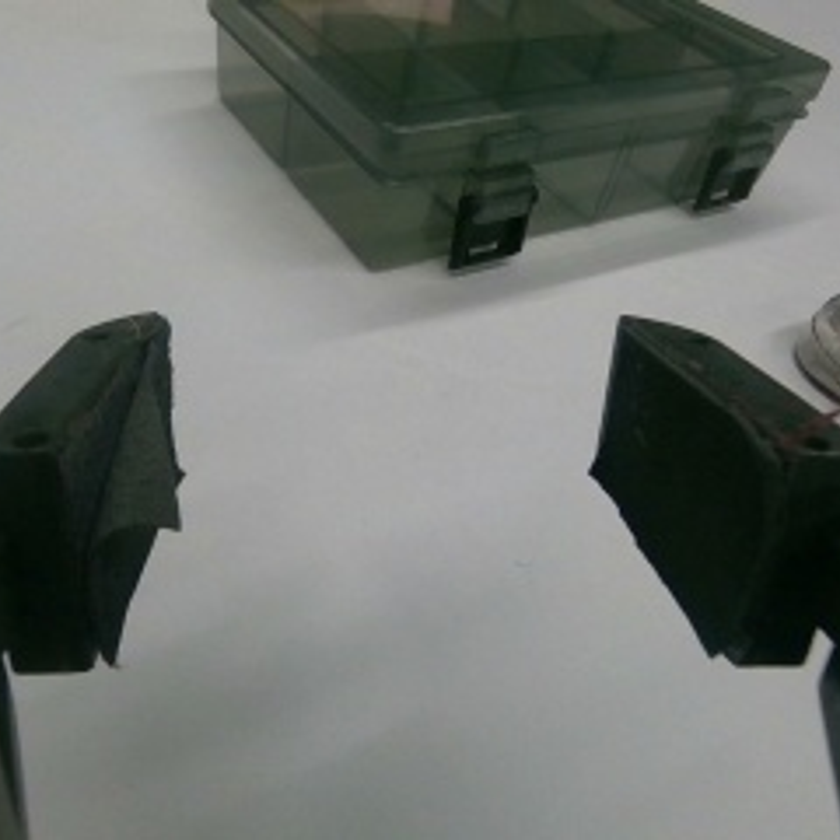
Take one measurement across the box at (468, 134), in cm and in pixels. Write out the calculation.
Physical span ≈ 19.7 cm
Endpoints: (253, 134), (782, 134)
Apparent span = 782 − 253 = 529 px
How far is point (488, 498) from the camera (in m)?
0.184
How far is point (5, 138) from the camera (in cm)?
26.0
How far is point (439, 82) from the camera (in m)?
0.233
